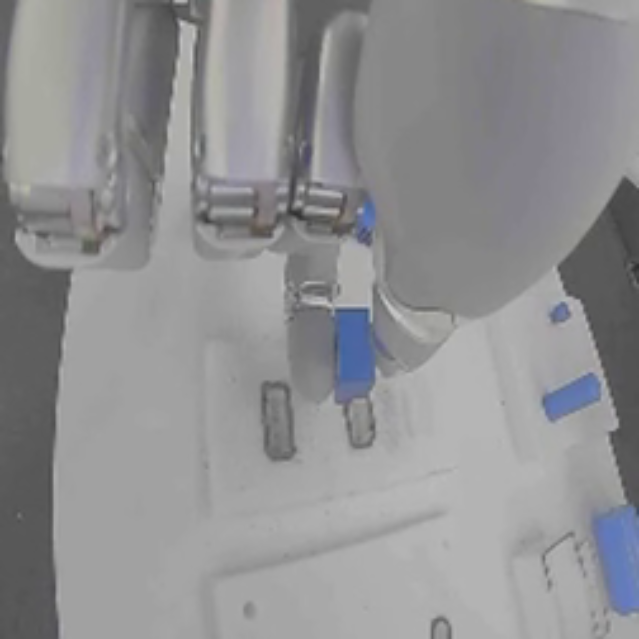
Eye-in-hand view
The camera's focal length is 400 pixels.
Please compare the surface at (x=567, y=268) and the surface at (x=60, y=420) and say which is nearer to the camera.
The surface at (x=60, y=420).
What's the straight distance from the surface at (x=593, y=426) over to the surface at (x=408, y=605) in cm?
~20.4 centimeters.
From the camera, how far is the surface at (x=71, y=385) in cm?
~12.4 centimeters.
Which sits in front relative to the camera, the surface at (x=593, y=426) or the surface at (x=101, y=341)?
The surface at (x=101, y=341).
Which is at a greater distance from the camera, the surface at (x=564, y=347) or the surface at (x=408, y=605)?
The surface at (x=564, y=347).
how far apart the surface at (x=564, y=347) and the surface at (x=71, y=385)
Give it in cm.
~30.5 centimeters.
